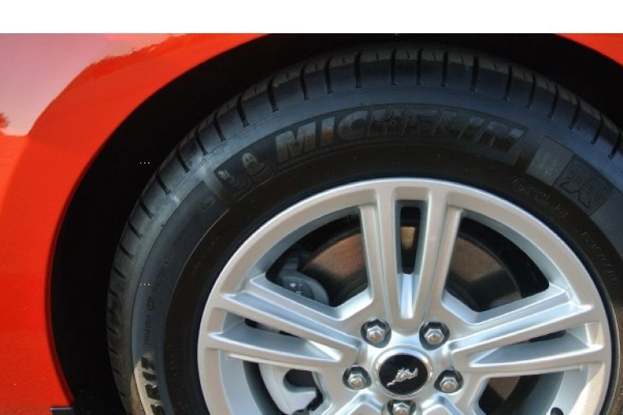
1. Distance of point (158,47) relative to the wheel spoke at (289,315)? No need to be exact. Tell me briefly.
Estimated: 0.32 m.
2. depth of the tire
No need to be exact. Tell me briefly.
It's about 1.21 m away.
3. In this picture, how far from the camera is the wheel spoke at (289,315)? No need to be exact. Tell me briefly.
It's 1.21 m away.
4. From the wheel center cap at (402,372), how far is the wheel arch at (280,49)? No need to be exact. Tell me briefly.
Around 0.39 m, point to point.
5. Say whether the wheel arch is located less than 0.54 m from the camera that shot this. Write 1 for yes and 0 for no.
0
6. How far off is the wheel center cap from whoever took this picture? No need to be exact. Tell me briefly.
Close to 1.24 m.
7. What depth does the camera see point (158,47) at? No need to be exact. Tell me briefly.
Around 1.09 m.
